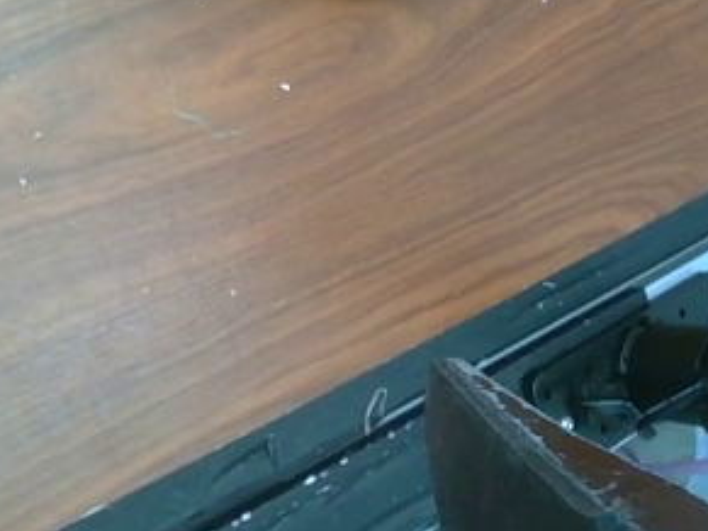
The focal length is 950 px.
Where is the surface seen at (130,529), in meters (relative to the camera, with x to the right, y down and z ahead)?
(-0.107, 0.125, 0.449)

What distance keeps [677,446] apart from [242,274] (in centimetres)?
37.1

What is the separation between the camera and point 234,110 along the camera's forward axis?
0.478 m

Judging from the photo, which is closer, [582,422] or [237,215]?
[237,215]

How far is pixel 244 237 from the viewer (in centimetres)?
48.3

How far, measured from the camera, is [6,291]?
0.408 m

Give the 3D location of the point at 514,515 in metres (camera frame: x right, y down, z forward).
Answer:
(0.017, 0.027, 0.107)

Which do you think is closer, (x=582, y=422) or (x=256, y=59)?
(x=256, y=59)

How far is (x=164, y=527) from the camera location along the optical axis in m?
0.459

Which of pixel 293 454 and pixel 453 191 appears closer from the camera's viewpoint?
pixel 293 454

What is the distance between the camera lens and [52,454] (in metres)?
0.423

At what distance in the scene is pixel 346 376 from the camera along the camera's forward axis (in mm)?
525

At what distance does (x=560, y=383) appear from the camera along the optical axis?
2.020ft

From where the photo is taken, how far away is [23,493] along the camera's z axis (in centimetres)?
41.5

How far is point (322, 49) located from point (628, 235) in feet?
0.894

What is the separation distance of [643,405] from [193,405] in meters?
0.302

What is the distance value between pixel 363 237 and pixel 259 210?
0.069 metres

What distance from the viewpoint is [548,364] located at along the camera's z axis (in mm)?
613

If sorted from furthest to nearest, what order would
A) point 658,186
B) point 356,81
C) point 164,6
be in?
point 658,186 > point 356,81 > point 164,6

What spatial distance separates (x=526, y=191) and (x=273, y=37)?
0.662ft

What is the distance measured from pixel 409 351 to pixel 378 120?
5.21 inches

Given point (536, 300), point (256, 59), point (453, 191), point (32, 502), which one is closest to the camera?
point (32, 502)

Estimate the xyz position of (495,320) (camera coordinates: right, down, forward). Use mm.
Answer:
(83, 32, 593)
